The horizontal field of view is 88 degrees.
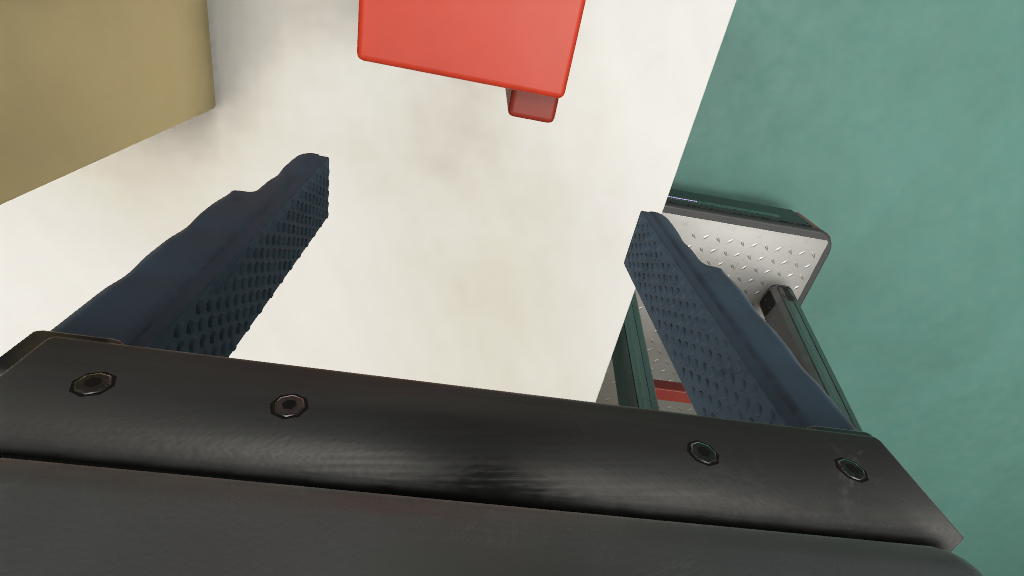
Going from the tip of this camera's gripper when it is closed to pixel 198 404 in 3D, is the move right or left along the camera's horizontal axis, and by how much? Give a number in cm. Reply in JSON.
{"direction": "left", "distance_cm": 3.0}

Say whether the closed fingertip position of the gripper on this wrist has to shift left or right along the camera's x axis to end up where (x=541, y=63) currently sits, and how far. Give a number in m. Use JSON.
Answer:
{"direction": "right", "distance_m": 0.019}

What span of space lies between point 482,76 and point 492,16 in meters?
0.017

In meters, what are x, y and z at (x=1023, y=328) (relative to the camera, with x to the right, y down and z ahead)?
(1.471, 0.116, 1.520)

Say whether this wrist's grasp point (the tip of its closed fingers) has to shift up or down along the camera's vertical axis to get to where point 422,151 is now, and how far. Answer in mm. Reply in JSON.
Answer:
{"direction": "up", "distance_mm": 64}

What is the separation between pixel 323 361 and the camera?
17.52 inches

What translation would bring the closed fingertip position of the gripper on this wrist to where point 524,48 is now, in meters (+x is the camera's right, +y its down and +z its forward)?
(0.014, -0.042, -0.049)

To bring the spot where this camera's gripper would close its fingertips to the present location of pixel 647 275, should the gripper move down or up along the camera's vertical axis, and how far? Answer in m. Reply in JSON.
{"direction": "down", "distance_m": 0.025}

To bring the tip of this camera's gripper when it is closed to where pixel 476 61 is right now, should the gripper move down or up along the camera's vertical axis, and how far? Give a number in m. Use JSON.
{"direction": "up", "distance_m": 0.039}

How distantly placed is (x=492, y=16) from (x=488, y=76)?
0.016 metres

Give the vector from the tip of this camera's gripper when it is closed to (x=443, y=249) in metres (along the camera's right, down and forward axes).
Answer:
(-0.041, 0.000, 0.191)

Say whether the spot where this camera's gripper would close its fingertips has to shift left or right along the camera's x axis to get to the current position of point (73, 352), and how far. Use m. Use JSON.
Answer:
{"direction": "left", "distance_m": 0.049}

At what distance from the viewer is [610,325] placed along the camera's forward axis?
0.436m

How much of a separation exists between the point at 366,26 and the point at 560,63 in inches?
2.27

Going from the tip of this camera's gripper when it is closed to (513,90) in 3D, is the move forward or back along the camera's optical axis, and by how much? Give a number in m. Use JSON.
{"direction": "back", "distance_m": 0.033}

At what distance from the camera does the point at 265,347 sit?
0.436 meters

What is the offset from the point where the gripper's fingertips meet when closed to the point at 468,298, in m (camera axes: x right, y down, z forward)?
(-0.024, 0.037, 0.213)

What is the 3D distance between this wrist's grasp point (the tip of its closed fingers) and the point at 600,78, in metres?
0.183

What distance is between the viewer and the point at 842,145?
123.4 cm

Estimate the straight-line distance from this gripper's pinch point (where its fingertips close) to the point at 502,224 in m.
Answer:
0.183
